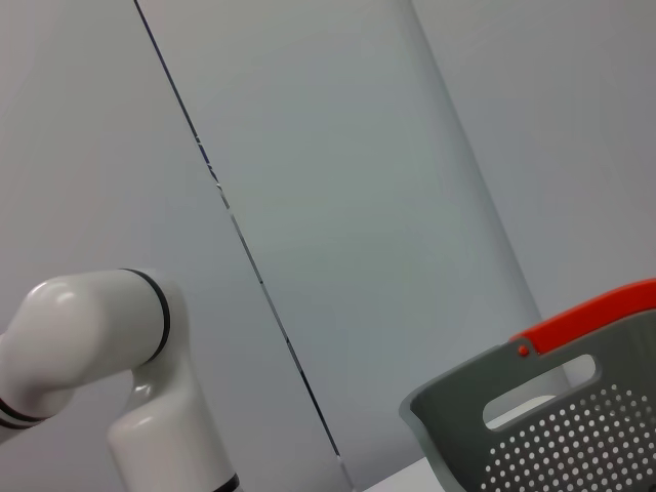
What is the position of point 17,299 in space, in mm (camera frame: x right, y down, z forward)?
(-384, 61, 761)

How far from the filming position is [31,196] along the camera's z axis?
2.502 feet

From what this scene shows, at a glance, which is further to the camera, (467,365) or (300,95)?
(300,95)

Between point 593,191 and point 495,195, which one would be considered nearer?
point 593,191

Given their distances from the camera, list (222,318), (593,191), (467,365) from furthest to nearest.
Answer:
(222,318)
(593,191)
(467,365)

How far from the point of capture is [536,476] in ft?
1.712

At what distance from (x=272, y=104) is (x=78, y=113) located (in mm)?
238

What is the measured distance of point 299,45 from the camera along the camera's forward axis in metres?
0.813

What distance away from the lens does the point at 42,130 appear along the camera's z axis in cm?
76.4

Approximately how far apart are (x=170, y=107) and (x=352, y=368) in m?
0.420

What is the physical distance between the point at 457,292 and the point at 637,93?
358 millimetres

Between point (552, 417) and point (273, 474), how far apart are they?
430mm

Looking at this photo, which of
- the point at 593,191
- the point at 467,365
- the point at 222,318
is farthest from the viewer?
the point at 222,318

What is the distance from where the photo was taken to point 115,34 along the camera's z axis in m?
0.775

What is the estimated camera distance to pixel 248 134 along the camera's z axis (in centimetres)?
80.8

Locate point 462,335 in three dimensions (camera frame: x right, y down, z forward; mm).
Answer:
(183, 122, 883)

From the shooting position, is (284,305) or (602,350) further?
(284,305)

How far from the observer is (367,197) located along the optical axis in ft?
2.772

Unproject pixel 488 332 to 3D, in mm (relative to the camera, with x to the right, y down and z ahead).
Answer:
(220, 118, 889)

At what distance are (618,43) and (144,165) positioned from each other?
21.86 inches

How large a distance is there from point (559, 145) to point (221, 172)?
1.356ft

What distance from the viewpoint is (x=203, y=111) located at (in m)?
0.796

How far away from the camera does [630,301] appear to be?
53.8 centimetres
